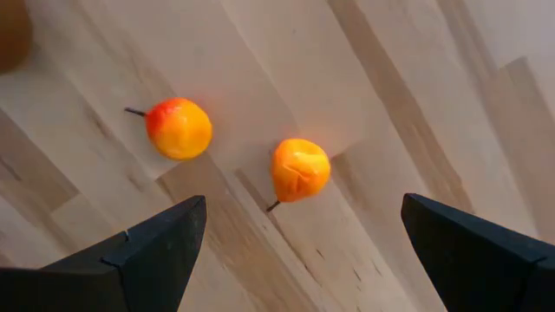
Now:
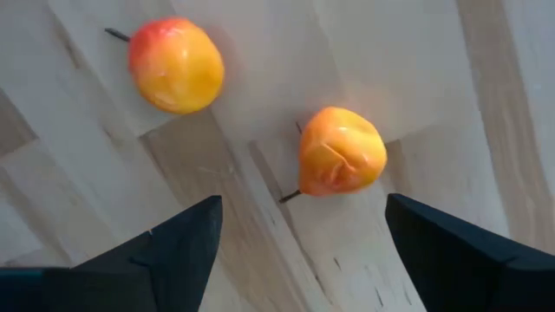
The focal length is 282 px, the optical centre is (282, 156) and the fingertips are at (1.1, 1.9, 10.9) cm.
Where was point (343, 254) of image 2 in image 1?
[322, 245]
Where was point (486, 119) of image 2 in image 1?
[399, 130]
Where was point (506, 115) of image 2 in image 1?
[412, 126]
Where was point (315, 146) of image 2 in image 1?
[280, 167]
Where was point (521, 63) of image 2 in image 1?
[411, 90]
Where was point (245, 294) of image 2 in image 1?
[252, 289]
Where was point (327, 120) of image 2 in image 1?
[286, 148]
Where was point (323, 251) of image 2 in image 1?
[307, 245]
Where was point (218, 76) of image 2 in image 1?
[208, 131]
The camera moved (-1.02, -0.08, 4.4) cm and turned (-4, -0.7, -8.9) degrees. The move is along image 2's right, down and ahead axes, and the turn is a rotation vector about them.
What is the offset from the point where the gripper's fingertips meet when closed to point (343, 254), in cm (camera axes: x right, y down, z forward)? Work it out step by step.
Match in image 1: (322, 245)
Lens distortion: small
With the camera's turn undone = (322, 245) rotated by (4, 0.7, 8.9) degrees = (312, 229)
Parallax in x = 312 - 343 = -31 px
Pixels from centre = 312 - 282 = 30 px
Depth = (focal length × move right - pixels from centre × move ahead) / parallax = (282 × (-1.02) - 30 × 4.4) / (-31) = (-287.64 - 132) / (-31) = -419.64 / (-31) = 13.5 cm
Right of the camera = (x - centre x) × depth / focal length = (343 - 282) × 13.5 / 282 = 2.9 cm
Down from the camera = (y - centre y) × depth / focal length = (254 - 156) × 13.5 / 282 = 4.7 cm
Offset = (right, down, depth) - fingertips = (2.9, 4.7, 13.5) - (1.1, 1.9, 10.9) = (1.8, 2.8, 2.6) cm
If I closed now, would that point be between the fingertips? no
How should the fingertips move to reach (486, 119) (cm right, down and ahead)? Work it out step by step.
Match in image 1: (399, 130)
Lens distortion: small
With the camera's turn undone = (399, 130) rotated by (4, 0.7, 8.9) degrees = (408, 129)
Parallax in x = 408 - 486 = -78 px
Pixels from centre = 408 - 282 = 126 px
Depth = (focal length × move right - pixels from centre × move ahead) / parallax = (282 × (-1.02) - 126 × 4.4) / (-78) = (-287.64 - 554.4) / (-78) = -842.04 / (-78) = 10.8 cm
Right of the camera = (x - centre x) × depth / focal length = (486 - 282) × 10.8 / 282 = 7.8 cm
Down from the camera = (y - centre y) × depth / focal length = (119 - 156) × 10.8 / 282 = -1.4 cm
Offset = (right, down, depth) - fingertips = (7.8, -1.4, 10.8) - (1.1, 1.9, 10.9) = (6.7, -3.3, -0.1) cm
If I closed now, would that point be between the fingertips? no
